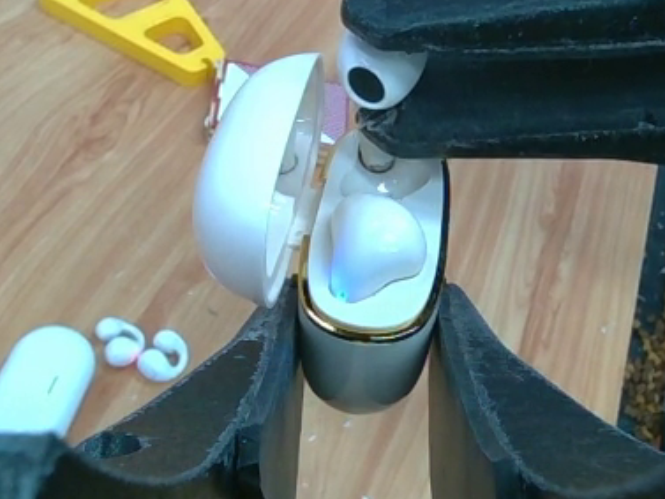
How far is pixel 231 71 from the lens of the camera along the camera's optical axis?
0.522m

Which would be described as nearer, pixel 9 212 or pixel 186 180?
pixel 9 212

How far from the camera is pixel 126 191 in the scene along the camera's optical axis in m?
0.469

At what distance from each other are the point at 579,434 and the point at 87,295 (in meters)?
0.381

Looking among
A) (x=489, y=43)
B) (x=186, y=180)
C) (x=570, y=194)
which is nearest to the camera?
(x=489, y=43)

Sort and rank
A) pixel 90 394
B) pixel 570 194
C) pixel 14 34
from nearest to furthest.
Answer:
pixel 90 394 < pixel 14 34 < pixel 570 194

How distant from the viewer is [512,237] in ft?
1.706

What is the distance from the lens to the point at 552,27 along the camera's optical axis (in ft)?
0.353

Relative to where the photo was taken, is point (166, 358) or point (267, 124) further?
point (166, 358)

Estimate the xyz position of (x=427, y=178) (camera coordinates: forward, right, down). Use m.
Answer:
(0.131, 0.017, -0.012)

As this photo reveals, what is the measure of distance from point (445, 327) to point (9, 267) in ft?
1.187

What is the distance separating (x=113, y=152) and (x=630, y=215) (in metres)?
0.371

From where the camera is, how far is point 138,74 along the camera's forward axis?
527mm

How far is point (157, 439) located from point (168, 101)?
0.468 meters

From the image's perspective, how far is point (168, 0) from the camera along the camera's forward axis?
1.819 ft

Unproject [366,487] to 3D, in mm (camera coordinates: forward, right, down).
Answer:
(77, 3, 24)

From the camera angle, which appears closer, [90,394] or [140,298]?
[90,394]

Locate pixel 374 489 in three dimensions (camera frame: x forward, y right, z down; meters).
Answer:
(0.077, 0.004, 0.024)

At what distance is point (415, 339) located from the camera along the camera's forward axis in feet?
0.369

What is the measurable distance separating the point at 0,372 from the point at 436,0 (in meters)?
0.322

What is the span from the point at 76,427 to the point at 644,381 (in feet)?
1.133

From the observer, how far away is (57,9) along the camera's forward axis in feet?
1.754

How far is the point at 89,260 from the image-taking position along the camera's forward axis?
0.437 m
